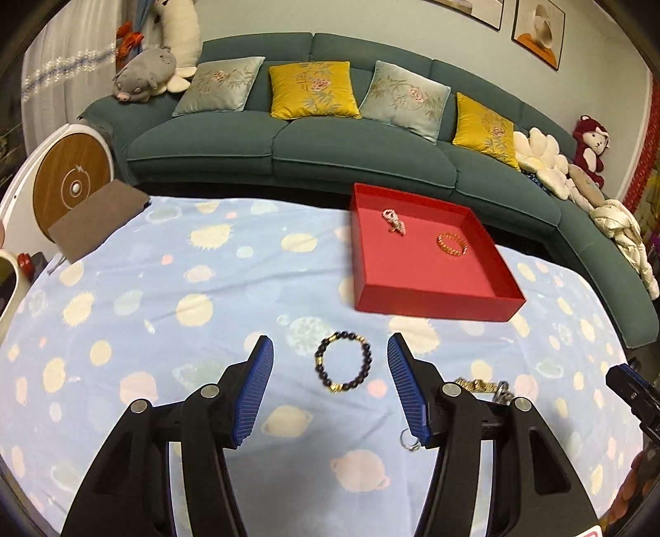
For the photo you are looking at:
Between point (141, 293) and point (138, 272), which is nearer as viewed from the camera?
point (141, 293)

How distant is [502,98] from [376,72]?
0.863 metres

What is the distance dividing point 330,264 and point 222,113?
1.067 meters

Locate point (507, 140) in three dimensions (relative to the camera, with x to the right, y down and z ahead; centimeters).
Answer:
(96.8, -75.5, 101.2)

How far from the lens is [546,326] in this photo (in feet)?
1.035

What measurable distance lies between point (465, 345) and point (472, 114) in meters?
1.356

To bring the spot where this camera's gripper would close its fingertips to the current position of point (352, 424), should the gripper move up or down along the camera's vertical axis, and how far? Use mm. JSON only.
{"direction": "down", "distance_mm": 97}

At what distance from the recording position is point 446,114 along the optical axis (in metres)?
1.082

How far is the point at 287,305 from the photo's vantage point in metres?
0.286

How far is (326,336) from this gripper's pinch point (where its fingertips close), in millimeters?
138

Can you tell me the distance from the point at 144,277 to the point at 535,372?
0.550 metres

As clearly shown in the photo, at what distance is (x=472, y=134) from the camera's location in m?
1.024

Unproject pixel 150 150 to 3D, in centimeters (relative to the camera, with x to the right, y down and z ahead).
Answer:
(-75.0, -52.9, 76.6)

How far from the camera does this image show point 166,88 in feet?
2.775

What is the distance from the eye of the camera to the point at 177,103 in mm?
952

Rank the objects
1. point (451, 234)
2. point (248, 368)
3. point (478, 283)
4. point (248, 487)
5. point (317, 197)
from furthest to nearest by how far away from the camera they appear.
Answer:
point (317, 197) → point (451, 234) → point (478, 283) → point (248, 487) → point (248, 368)

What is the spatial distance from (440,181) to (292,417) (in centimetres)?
93.0

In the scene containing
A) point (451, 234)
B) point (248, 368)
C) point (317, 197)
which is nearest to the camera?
point (248, 368)

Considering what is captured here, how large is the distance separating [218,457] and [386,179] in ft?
3.055

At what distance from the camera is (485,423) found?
0.203ft

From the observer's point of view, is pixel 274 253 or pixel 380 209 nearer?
pixel 274 253

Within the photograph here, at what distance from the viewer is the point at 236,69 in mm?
909

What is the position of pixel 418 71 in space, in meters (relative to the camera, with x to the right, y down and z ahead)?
(0.508, -1.197, 1.064)

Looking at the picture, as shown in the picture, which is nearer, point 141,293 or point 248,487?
point 248,487

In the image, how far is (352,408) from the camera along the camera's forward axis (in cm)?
21.4

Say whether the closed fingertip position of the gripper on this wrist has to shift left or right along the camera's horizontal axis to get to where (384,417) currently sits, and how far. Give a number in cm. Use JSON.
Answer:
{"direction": "right", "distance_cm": 4.9}

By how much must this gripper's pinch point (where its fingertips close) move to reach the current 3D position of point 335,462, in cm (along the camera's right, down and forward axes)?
(0.4, 12.1, 4.5)
